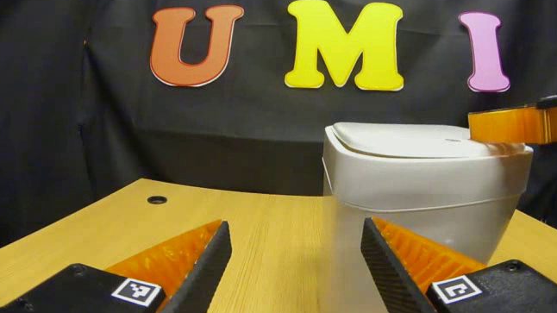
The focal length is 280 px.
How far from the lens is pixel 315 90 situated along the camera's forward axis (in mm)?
710

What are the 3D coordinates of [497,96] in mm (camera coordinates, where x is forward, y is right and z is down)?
(613, 654, -173)

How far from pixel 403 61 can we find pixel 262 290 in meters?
0.690

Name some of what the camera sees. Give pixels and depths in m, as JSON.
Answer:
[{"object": "white garbage bin", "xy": [424, 209], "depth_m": 0.183}]

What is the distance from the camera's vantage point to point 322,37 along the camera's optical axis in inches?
26.48

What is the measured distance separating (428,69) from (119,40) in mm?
947

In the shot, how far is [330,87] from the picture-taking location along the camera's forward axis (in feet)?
2.300

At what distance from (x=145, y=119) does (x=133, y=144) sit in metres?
0.110

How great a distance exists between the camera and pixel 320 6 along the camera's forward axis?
65.3 centimetres

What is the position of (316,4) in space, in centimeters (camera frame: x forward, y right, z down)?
(65.3, 10.0, -47.6)

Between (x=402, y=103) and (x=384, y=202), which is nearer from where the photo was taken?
(x=384, y=202)

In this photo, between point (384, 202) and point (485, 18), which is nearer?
point (384, 202)

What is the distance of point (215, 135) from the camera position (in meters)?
0.762

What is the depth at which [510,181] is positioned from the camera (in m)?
0.171

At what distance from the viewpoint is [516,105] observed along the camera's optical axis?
596mm

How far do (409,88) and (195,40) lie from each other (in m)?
0.635

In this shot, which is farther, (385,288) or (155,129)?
(155,129)

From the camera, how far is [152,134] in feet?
2.559
